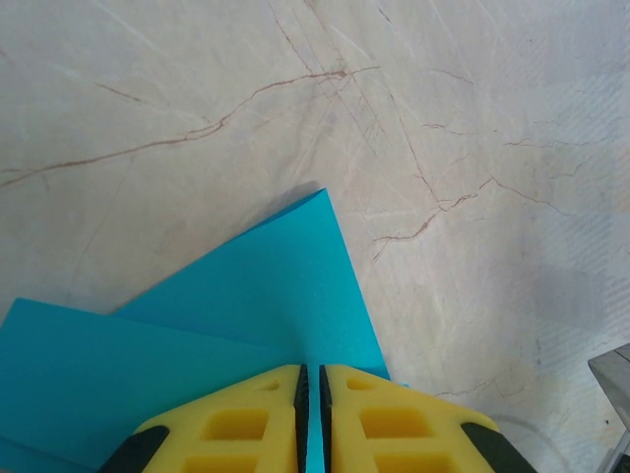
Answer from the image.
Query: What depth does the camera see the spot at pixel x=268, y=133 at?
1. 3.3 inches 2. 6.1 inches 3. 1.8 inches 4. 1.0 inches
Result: 1. 3.3 inches
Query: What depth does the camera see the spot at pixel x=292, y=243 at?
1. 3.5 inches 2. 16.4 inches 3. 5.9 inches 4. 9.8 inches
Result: 1. 3.5 inches
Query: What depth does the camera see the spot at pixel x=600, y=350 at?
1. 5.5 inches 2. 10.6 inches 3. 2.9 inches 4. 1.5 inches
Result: 2. 10.6 inches
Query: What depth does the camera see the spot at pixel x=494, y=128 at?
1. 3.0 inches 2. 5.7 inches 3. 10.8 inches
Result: 2. 5.7 inches
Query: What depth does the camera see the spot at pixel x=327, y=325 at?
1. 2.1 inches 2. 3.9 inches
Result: 2. 3.9 inches
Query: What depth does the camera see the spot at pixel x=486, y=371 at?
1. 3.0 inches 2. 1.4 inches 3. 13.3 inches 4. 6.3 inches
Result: 4. 6.3 inches
